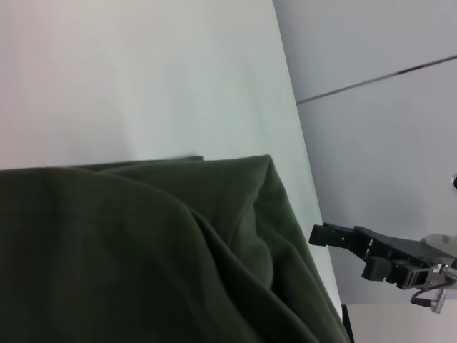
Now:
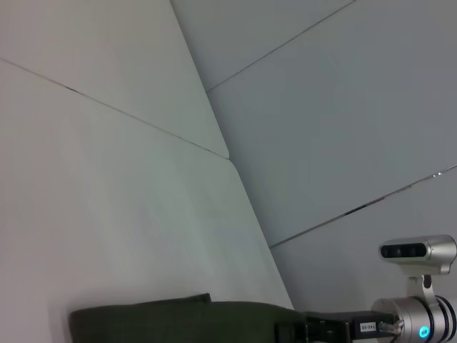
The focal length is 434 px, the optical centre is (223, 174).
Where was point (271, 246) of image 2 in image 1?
[299, 102]
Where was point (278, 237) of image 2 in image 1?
[309, 92]
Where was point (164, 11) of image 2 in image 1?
out of view
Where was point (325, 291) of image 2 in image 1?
[350, 158]
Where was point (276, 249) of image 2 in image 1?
[306, 107]
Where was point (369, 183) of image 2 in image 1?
[434, 38]
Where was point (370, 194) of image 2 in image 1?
[432, 52]
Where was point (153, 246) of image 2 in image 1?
[146, 91]
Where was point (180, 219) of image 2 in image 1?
[187, 59]
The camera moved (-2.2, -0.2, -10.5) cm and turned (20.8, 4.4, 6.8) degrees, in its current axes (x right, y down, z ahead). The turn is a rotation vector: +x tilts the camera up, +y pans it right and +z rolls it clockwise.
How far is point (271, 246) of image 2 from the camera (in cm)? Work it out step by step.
Same point in image 1: (299, 102)
Lens distortion: small
Corrected for the turn = (299, 102) rotated by (-20.8, -4.4, -6.8) degrees = (265, 254)
Shift in y = 254 - 246 = 8 px, too small to triangulate
Estimated depth ≈ 90.2 cm
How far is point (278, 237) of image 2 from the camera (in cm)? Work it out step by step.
Same point in image 1: (309, 92)
Lens distortion: small
Corrected for the turn = (309, 92) rotated by (-20.8, -4.4, -6.8) degrees = (273, 244)
Shift in y = 244 - 237 = 7 px, too small to triangulate
Estimated depth ≈ 89.7 cm
